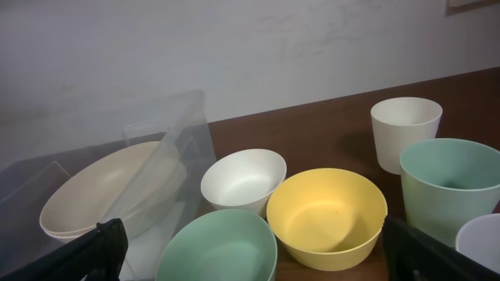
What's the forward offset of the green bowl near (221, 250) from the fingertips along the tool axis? Looks like 14.4 centimetres.
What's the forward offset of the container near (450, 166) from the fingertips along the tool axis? Looks like 15.1 centimetres.
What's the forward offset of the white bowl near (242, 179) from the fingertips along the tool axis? Looks like 26.8 centimetres.
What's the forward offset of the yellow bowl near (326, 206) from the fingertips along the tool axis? Looks like 18.2 centimetres.
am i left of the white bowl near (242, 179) no
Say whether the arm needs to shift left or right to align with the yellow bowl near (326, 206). My answer: right.
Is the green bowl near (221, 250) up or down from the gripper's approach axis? In the end effector's frame, pointing straight at the green bowl near (221, 250) requires the gripper to move down.
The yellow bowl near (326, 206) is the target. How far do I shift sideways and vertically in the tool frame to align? The gripper should go 9.8 centimetres right and 13.6 centimetres down.
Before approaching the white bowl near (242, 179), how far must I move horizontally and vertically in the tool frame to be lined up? The alignment correction needed for the white bowl near (242, 179) in the end effector's frame is 1.0 centimetres left and 15.4 centimetres down.
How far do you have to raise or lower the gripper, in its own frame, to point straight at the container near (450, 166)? The up/down offset of the container near (450, 166) from the tool axis, in the gripper's own frame, is 6.0 centimetres down.
